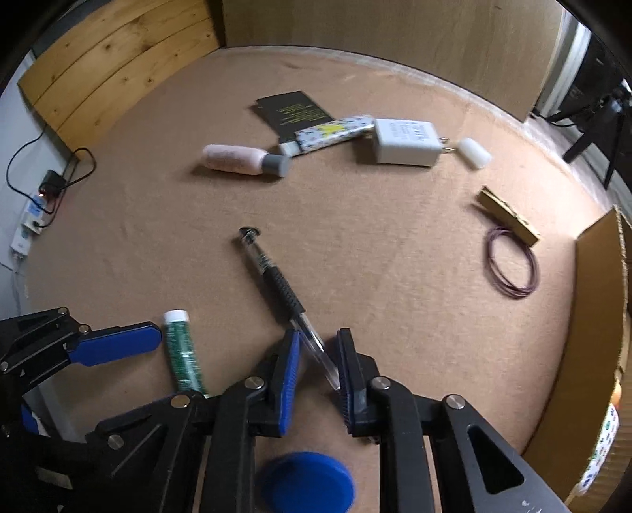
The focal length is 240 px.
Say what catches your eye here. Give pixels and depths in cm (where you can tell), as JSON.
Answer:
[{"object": "cardboard box", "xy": [600, 296]}, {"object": "wooden clothespin", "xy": [507, 217], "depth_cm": 13.3}, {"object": "round blue lid", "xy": [305, 483], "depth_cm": 8.7}, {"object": "green glitter tube", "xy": [183, 352], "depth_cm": 11.7}, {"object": "purple hair tie", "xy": [511, 262]}, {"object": "small white cap", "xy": [474, 152], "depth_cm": 15.5}]

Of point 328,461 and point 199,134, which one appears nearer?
point 328,461

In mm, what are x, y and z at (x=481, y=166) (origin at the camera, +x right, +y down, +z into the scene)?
(137, -89, 155)

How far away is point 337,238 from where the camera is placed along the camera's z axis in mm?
146

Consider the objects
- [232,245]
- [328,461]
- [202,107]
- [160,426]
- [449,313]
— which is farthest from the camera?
[202,107]

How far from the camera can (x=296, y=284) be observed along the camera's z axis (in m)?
0.139

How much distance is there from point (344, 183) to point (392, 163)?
0.042 meters

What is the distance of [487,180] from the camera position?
15.4cm

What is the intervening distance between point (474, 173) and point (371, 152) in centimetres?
8.8

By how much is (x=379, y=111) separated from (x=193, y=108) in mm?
218

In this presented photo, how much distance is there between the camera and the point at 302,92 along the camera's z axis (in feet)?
0.659

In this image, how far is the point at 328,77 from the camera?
214mm

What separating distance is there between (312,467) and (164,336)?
119mm

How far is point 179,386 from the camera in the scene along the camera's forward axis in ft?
0.370

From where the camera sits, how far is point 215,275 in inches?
5.68

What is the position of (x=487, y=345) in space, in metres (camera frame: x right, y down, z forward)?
(0.103, 0.043, 0.117)

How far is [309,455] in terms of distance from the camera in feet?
0.338

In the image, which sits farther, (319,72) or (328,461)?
(319,72)
